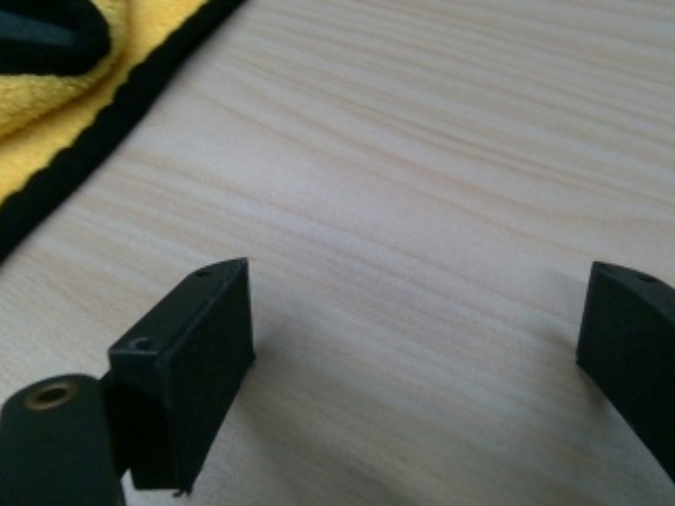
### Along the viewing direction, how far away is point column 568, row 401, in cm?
That's 9.6 centimetres.

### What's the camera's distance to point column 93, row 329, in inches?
It's roughly 4.4 inches from the lens.

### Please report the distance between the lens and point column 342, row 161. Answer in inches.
The depth is 5.2 inches.

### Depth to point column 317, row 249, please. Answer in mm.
Looks like 118 millimetres.

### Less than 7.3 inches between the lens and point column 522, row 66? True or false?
true

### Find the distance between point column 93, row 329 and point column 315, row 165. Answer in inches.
Somewhere around 2.7 inches.

